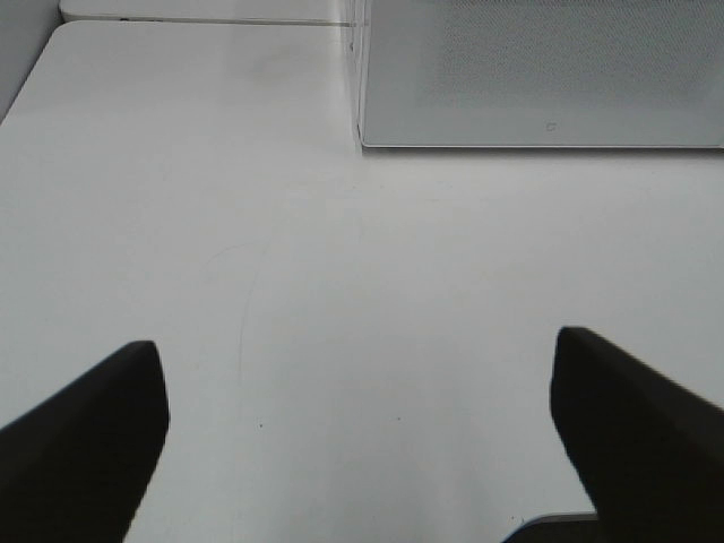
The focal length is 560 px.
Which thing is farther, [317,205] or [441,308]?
[317,205]

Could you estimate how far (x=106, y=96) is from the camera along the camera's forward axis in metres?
0.578

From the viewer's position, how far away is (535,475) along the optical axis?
1.150ft

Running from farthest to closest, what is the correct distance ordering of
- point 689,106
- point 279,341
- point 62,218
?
point 689,106, point 62,218, point 279,341

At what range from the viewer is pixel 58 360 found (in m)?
0.385

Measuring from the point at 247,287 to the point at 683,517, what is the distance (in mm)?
377

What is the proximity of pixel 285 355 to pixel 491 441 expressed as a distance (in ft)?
0.491

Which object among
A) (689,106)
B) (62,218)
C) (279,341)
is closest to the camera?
(279,341)

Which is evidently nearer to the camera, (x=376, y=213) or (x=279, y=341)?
(x=279, y=341)

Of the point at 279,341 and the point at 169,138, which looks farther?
the point at 169,138

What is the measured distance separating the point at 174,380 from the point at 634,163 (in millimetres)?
461

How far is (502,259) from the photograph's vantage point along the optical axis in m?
0.462

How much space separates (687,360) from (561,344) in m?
0.356

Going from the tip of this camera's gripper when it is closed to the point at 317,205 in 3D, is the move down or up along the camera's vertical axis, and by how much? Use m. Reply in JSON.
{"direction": "up", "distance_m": 0.068}

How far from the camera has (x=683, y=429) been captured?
0.080 meters

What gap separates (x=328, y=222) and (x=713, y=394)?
31.3 cm

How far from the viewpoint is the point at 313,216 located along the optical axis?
0.484 m

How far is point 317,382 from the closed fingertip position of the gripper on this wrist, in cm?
27.1

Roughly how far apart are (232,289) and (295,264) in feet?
0.175

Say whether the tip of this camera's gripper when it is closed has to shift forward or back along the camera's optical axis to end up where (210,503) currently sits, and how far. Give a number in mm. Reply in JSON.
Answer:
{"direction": "forward", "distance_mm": 210}

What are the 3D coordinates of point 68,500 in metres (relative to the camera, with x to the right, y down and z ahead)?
(-0.044, 0.038, 0.084)

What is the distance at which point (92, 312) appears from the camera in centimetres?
41.0

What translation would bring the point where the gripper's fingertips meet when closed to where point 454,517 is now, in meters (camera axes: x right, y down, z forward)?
(0.056, 0.128, 0.212)

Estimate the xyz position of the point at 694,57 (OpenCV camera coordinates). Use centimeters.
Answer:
(28.1, -15.9, 47.3)

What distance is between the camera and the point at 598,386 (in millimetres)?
102

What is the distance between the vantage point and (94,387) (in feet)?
0.315

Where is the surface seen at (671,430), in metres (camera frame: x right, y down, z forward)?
(0.045, 0.027, 0.081)
